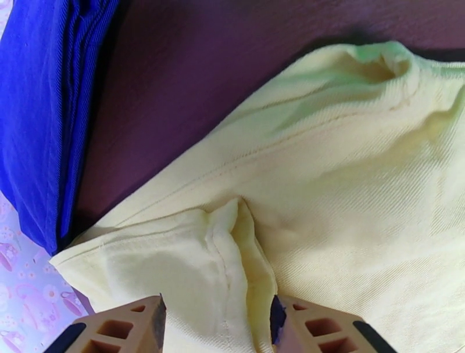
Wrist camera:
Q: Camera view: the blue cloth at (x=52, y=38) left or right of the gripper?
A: left
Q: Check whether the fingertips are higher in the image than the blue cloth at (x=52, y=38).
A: no
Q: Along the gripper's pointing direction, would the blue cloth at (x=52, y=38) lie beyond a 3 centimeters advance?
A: yes
